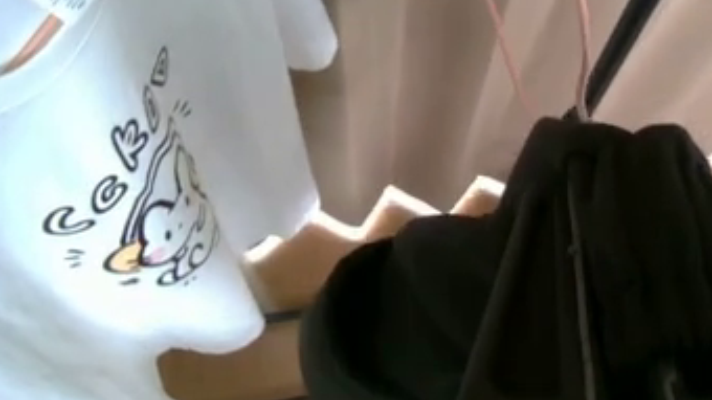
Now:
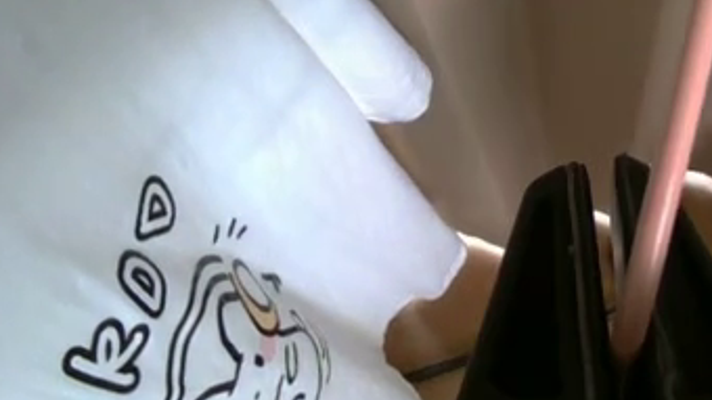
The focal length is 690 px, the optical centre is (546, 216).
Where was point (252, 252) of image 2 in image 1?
[189, 131]
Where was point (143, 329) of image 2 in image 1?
[145, 136]
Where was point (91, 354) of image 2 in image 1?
[123, 134]
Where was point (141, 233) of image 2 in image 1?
[153, 79]
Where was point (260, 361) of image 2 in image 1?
[187, 202]
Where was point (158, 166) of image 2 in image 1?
[169, 40]
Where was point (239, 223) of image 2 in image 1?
[189, 105]
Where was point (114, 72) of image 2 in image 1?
out of view
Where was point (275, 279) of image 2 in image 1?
[194, 160]
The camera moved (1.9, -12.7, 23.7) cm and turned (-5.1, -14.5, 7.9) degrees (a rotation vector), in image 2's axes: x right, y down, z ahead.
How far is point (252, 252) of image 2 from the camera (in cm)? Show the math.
Same point in image 1: (189, 131)
Lens distortion: small
With the camera's turn undone = (189, 131) rotated by (5.1, 14.5, -7.9) degrees = (374, 113)
Shift in y = 113 - 252 = -139 px
Pixels from centre = 113 - 216 = -103 px
Depth = (focal length × move down - pixels from centre × move ahead) / shift = (690 × (-12.7) - (-103) × 23.7) / (-139) = (-8763 - (-2441.1)) / (-139) = -6321.9 / (-139) = 45.5 cm
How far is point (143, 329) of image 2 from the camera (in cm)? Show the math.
Same point in image 1: (145, 136)
Lens distortion: small
With the camera's turn undone = (145, 136) rotated by (5.1, 14.5, -7.9) degrees = (339, 124)
Shift in y = 124 - 329 = -205 px
Pixels from centre = 124 - 216 = -92 px
Depth = (focal length × move down - pixels from centre × move ahead) / shift = (690 × (-12.7) - (-92) × 23.7) / (-205) = (-8763 - (-2180.4)) / (-205) = -6582.6 / (-205) = 32.1 cm
